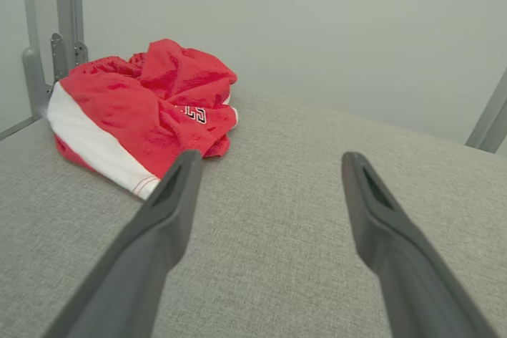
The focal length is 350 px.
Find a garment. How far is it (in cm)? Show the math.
Pixel: (141, 109)
Edges: (58, 148), (229, 96)
Size in the image = sqrt((229 - 58)**2 + (148 - 96)**2) = 179 px
Physical size ~ 18.2 cm
Distance from the camera = focal length * physical size / size in the image = 350 * 18.2 / 179 = 35.6 cm
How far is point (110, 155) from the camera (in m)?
0.298
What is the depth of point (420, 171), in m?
0.380
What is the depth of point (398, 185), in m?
0.345
